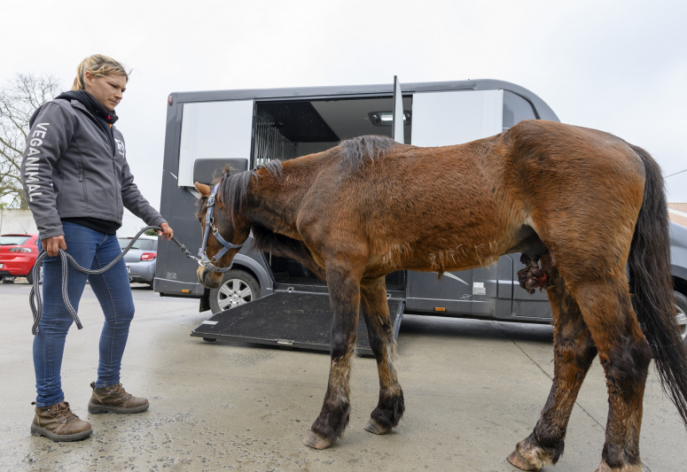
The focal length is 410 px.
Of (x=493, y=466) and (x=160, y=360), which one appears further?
(x=160, y=360)

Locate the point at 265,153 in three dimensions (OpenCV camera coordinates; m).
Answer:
(-1.32, -1.40, 6.90)

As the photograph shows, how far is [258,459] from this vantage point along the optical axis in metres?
2.13

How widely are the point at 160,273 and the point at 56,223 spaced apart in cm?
374

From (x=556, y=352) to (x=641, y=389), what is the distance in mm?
470

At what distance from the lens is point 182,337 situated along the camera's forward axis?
206 inches

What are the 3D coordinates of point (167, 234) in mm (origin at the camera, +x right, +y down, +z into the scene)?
(-1285, -13, 2965)

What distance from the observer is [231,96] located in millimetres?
5603

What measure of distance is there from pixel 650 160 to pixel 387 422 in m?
2.09

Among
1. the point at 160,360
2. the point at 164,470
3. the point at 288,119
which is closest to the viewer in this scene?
the point at 164,470

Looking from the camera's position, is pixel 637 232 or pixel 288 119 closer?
pixel 637 232

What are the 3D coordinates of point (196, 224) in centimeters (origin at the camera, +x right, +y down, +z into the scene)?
(-202, -16, 560)

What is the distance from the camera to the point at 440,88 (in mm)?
5132

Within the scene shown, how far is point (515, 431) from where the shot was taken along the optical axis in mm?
2608

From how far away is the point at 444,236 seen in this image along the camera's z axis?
2280 millimetres

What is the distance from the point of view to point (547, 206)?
2042 millimetres

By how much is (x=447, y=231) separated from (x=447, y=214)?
95 mm

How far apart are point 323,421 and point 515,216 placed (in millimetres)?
1554

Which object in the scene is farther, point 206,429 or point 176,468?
point 206,429

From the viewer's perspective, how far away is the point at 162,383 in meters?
3.34

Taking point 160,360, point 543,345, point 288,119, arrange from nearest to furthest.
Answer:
point 160,360, point 543,345, point 288,119

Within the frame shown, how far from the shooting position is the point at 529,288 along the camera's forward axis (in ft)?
8.31

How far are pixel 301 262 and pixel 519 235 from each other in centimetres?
158
